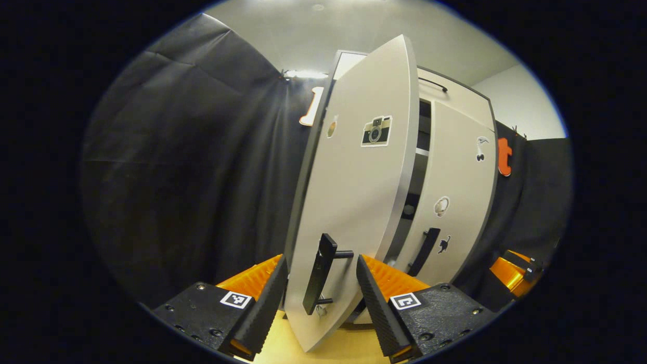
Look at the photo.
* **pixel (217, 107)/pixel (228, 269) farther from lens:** pixel (228, 269)
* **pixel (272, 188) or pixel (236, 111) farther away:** pixel (272, 188)
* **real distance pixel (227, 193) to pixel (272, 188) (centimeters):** 23.1
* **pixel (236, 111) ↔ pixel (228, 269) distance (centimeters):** 78.6
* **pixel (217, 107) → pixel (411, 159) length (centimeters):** 59.0
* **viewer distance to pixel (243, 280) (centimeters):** 8.0
